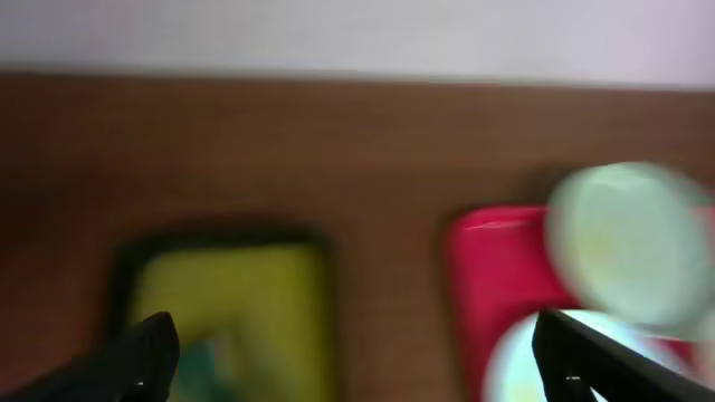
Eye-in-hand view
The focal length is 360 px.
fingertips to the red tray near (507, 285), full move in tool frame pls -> right by 15.8 centimetres, down by 17.6 centimetres, forward by 23.6 centimetres
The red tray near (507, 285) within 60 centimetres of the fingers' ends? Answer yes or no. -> yes
